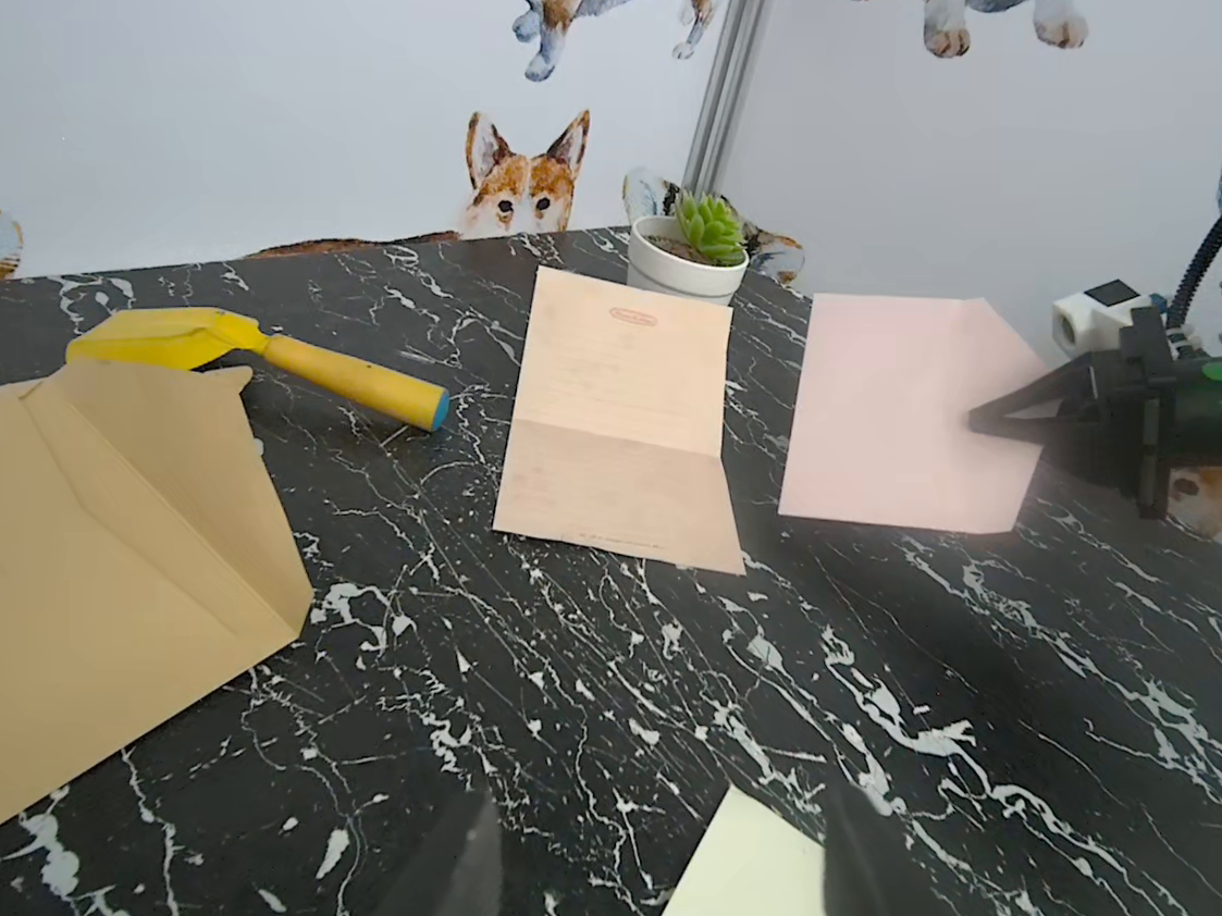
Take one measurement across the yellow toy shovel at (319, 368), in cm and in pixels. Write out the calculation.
Physical size ~ 19.0 cm
Edge pixels: (99, 325), (448, 394)
Size in pixels = sqrt((448 - 99)**2 + (394 - 325)**2) = 356 px
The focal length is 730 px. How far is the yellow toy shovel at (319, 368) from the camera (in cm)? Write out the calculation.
Distance from the camera = focal length * physical size / size in pixels = 730 * 19.0 / 356 = 39.0 cm
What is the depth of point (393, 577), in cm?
33.6
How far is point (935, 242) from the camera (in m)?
0.744
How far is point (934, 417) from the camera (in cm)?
41.1
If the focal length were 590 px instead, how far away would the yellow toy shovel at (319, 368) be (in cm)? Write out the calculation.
Distance from the camera = focal length * physical size / size in pixels = 590 * 19.0 / 356 = 31.5 cm
